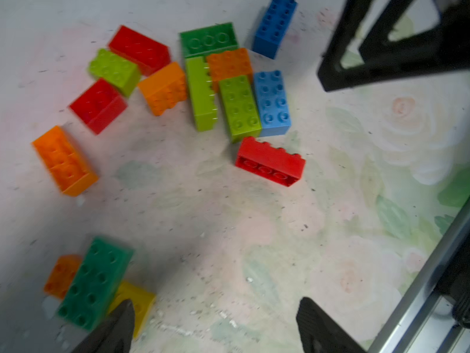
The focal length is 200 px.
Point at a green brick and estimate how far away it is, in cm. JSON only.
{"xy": [241, 111], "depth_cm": 20.7}
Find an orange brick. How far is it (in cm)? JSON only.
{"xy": [164, 87], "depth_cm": 20.2}
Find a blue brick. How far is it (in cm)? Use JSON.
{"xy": [270, 33], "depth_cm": 22.7}
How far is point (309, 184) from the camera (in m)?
0.214
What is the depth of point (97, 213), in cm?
21.0
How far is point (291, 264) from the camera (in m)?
0.199
